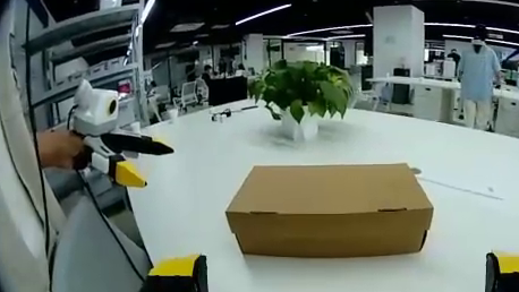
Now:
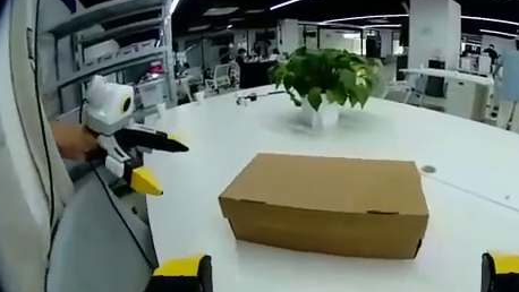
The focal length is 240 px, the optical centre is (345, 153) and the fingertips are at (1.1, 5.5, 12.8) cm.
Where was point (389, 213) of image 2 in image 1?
[397, 209]
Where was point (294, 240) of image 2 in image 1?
[300, 248]
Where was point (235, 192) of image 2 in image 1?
[241, 206]
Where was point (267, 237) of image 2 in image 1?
[274, 247]
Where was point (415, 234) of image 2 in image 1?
[421, 227]
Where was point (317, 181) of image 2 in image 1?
[322, 188]
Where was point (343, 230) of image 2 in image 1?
[350, 231]
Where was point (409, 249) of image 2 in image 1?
[415, 242]
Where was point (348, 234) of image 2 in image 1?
[354, 235]
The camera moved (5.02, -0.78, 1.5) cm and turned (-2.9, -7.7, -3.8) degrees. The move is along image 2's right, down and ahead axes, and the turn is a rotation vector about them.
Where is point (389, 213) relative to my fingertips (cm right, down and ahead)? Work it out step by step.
In image 1: (397, 209)
Lens distortion: small
Corrected for the turn = (397, 209) rotated by (2.9, 7.7, 3.8) degrees = (428, 203)
Parallax in x = 428 - 389 = 39 px
Pixels from centre = 428 - 345 = 83 px
Depth = (focal length × move right - pixels from centre × move ahead) / parallax = (240 × 5.02 - 83 × 1.5) / 39 = (1204.8 - 124.5) / 39 = 1080.3 / 39 = 27.7 cm
Right of the camera ≈ 5.2 cm
Down from the camera ≈ 7.2 cm
Offset = (right, down, depth) - fingertips = (5.2, 7.2, 27.7) - (1.1, 5.5, 12.8) = (4.1, 1.7, 14.9) cm
Would closing now pinch that exact spot? no
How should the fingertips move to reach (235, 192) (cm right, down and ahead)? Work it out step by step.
In image 1: (241, 206)
Lens distortion: small
Corrected for the turn = (241, 206) rotated by (2.9, 7.7, 3.8) degrees = (275, 186)
Parallax in x = 275 - 235 = 40 px
Pixels from centre = 275 - 345 = -70 px
Depth = (focal length × move right - pixels from centre × move ahead) / parallax = (240 × 5.02 - (-70) × 1.5) / 40 = (1204.8 - (-105)) / 40 = 1309.8 / 40 = 32.7 cm
Right of the camera ≈ -16.4 cm
Down from the camera ≈ 5.8 cm
Offset = (right, down, depth) - fingertips = (-16.4, 5.8, 32.7) - (1.1, 5.5, 12.8) = (-17.5, 0.3, 19.9) cm
Would closing now pinch that exact spot? no
